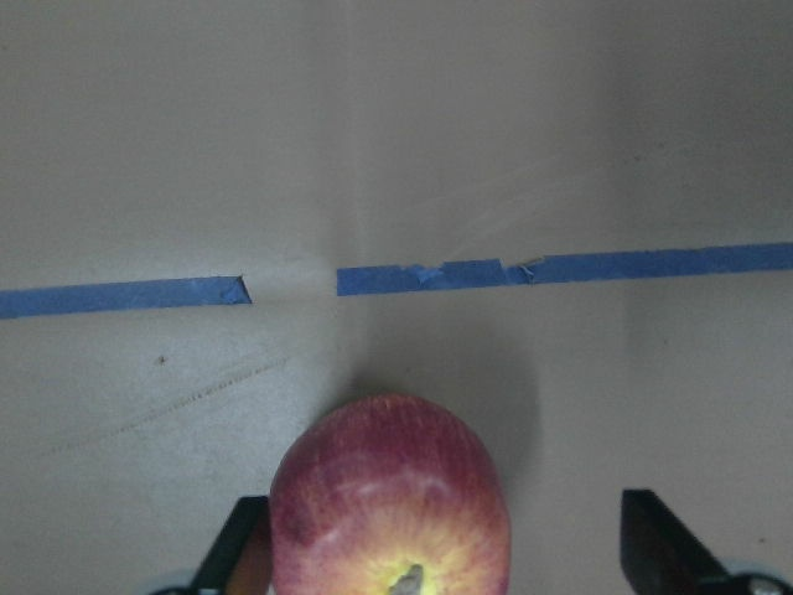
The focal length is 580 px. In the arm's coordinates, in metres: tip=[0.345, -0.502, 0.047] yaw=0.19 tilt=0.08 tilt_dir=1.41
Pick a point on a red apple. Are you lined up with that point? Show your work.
Red apple: at (387, 501)
Going straight down, the gripper lands at: (441, 506)
Error right in the image ≈ -0.015 m
Error up in the image ≈ 0.006 m
Image right, in the arm's axes = (cos(yaw), sin(yaw)) = (cos(0.19), sin(0.19)) = (0.982, 0.189)
Image up, in the arm's axes = (-sin(yaw), cos(yaw)) = (-0.189, 0.982)
Move = error right × image right + error up × image up = -0.015 × (0.982, 0.189) + 0.006 × (-0.189, 0.982) = (-0.016, 0.003) m
New position = tip + move = (0.345, -0.502) + (-0.016, 0.003) = (0.329, -0.499) m
Length of the move = √((-0.016)² + 0.003²) = 0.016 m
Lined up (within 0.02 m)? 0.016 < 0.02, so yes
